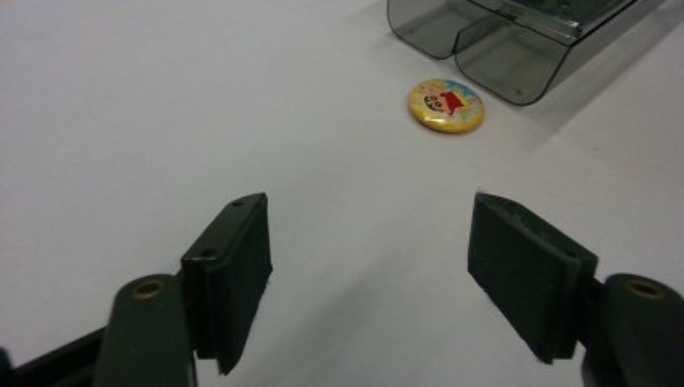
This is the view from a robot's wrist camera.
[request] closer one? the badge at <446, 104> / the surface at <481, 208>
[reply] The surface at <481, 208>.
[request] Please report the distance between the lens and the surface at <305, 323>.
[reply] 138 millimetres.
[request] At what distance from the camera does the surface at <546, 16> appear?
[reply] 170 millimetres.
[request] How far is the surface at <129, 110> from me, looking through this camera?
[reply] 210 millimetres.
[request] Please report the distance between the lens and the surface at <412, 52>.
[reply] 240 millimetres.
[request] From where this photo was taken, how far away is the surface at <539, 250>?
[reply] 71 millimetres.
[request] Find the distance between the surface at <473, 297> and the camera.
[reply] 143 millimetres.
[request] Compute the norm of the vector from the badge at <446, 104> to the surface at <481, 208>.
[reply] 126 millimetres.
